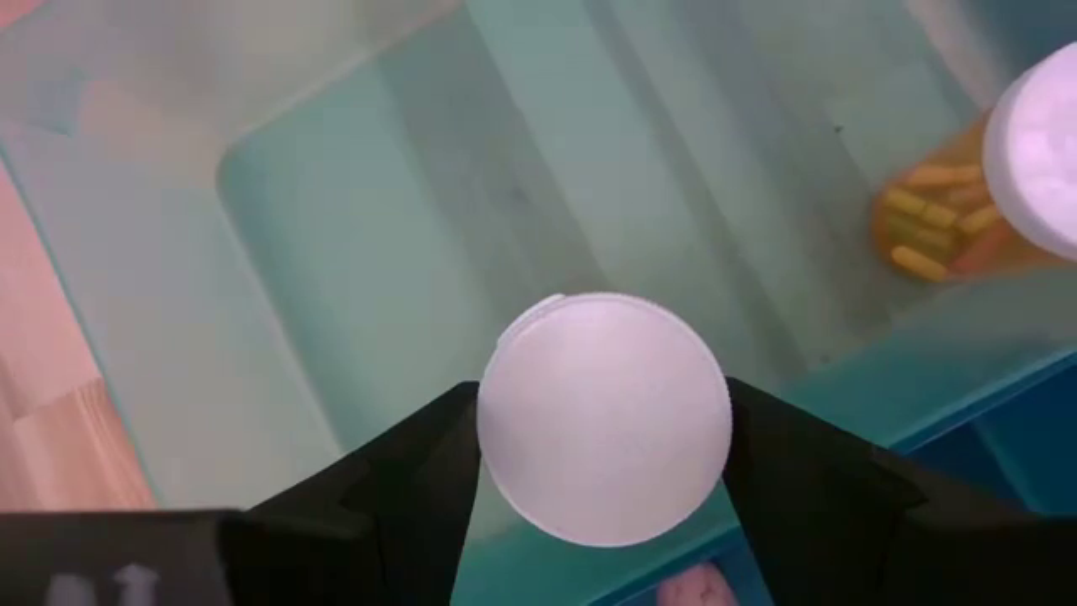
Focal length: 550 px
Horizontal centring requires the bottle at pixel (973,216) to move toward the left.
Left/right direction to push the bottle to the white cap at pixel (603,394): left.
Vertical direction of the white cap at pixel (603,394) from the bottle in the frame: down
